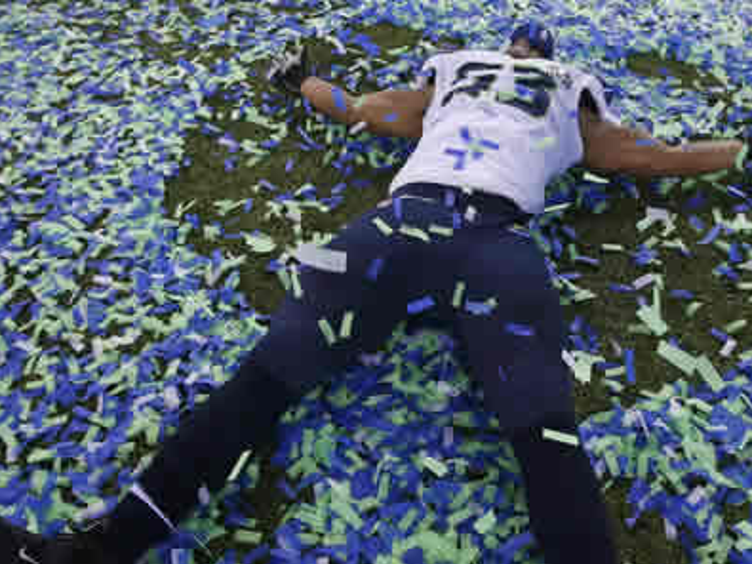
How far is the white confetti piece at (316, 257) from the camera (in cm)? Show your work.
Opposite edges: (294, 250), (346, 265)
Actual size ≈ 23.5 cm
Apparent size = √((346 - 294)² + (265 - 250)²) = 54 px
Focal length ≈ 600 px
Distance from the camera = focal length × actual size / apparent size = 600 × 23.5 / 54 = 261.1 cm
